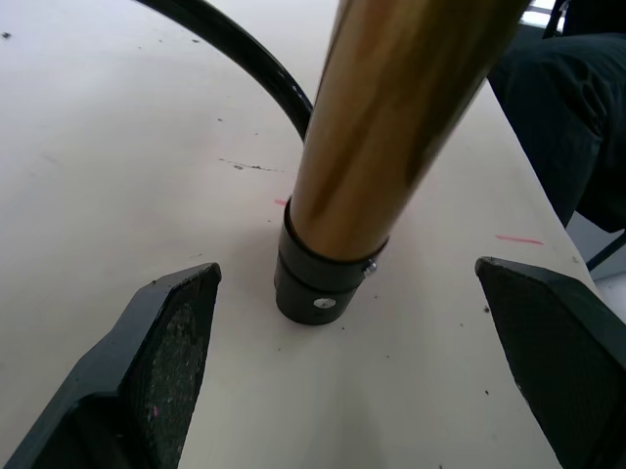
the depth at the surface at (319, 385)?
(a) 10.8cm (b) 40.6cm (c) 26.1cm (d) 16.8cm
(a)
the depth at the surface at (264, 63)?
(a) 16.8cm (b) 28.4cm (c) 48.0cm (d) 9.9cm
(d)
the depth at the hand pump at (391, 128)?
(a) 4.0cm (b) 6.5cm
(b)
